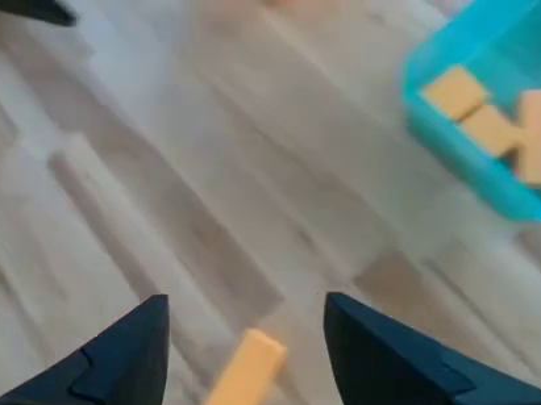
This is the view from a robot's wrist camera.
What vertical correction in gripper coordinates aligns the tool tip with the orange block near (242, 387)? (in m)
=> Go 0.135 metres down.
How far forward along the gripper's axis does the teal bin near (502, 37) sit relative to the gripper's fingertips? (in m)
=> Around 0.230 metres forward.
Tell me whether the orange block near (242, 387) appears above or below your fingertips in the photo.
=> In the photo, the orange block near (242, 387) is below the fingertips.
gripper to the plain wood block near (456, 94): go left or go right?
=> The plain wood block near (456, 94)? right.
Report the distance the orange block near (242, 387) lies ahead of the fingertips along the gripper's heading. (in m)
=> Still 0.132 metres.
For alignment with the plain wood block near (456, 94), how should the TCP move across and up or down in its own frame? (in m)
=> Shift 0.146 metres right and 0.046 metres up.
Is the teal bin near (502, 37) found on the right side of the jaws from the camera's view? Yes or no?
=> yes
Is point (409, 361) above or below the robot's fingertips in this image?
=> Point (409, 361) appears below the robot's fingertips in the image.
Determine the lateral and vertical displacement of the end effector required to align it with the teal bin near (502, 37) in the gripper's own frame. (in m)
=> Shift 0.192 metres right and 0.083 metres up.
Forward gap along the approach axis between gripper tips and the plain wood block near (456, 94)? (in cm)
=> 19.1 centimetres forward.
